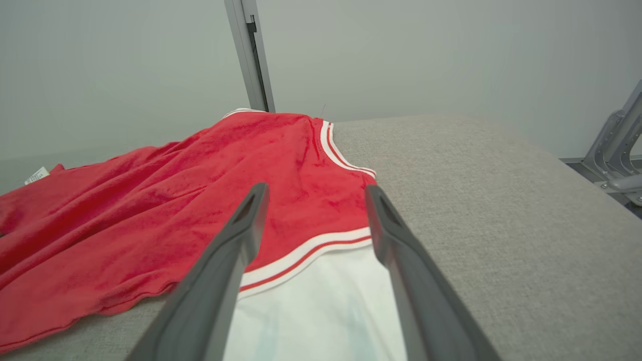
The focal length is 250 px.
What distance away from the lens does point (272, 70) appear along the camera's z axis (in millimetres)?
605

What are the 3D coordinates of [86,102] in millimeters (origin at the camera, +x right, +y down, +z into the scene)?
(-629, -203, 636)

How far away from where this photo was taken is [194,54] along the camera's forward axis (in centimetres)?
57.7

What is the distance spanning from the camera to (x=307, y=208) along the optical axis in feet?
0.703

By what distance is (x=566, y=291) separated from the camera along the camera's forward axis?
15.7 centimetres

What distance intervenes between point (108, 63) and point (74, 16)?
0.113 meters

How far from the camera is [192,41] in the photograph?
1.840 ft

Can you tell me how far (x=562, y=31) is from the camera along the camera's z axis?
538mm

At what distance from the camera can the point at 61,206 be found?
221 millimetres

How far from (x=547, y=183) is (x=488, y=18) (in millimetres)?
484

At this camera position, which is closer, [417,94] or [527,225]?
[527,225]

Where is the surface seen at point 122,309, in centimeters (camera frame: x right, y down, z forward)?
(-13.5, 9.0, 16.1)

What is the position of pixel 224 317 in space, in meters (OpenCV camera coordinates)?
(-0.025, 0.037, 0.064)

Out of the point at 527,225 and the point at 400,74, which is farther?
the point at 400,74

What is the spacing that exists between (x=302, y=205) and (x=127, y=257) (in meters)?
0.142

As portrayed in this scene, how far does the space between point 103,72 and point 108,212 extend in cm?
60.0

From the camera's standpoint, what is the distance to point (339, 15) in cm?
53.6

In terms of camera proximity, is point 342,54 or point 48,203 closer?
point 48,203

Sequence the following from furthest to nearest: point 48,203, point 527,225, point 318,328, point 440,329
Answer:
1. point 48,203
2. point 527,225
3. point 318,328
4. point 440,329

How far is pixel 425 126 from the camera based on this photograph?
363 millimetres

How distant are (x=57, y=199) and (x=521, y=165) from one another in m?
0.493

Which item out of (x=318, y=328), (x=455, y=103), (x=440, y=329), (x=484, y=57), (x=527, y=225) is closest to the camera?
(x=440, y=329)

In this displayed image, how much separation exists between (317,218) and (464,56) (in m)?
0.609
